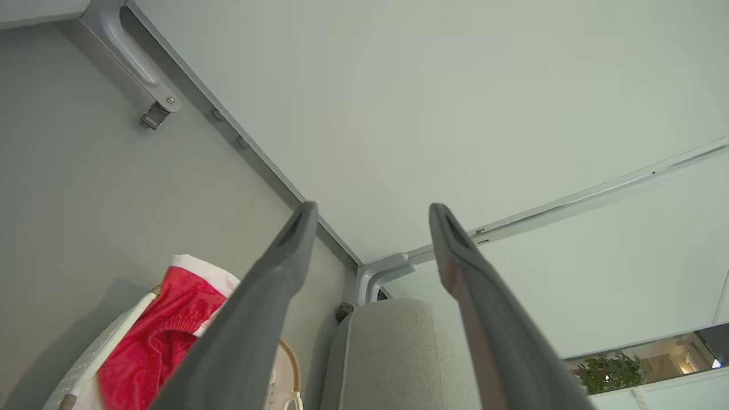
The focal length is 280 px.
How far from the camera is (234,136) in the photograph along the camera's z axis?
0.77 meters

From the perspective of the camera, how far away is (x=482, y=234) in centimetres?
87.0

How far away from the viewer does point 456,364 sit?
0.60 m

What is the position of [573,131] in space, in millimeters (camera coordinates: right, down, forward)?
(496, -154, 644)

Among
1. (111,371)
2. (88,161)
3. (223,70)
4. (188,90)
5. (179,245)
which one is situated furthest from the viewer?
(188,90)

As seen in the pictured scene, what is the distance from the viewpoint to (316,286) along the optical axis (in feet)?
2.73

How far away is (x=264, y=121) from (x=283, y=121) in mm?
49

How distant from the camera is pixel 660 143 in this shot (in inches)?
25.18

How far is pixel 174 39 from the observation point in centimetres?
57.3

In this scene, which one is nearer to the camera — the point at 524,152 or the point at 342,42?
the point at 342,42

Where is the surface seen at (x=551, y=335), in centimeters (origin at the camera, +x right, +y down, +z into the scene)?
(80.3, 59.9, 115.9)

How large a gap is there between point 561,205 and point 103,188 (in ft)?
3.49

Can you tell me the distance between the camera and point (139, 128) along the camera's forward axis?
53.9 cm

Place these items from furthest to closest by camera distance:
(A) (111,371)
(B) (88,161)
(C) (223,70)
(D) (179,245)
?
(C) (223,70), (D) (179,245), (B) (88,161), (A) (111,371)

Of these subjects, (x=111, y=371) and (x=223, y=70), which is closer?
(x=111, y=371)

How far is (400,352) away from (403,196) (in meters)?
0.39

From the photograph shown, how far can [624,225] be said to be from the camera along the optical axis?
31.72 inches

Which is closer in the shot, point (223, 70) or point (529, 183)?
point (223, 70)

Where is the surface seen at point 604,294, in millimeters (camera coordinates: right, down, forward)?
(901, 372, 1005)

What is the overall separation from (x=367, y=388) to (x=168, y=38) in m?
0.85

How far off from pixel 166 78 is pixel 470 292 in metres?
0.82

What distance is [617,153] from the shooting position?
0.67 metres

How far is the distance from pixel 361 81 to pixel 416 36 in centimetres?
14.1
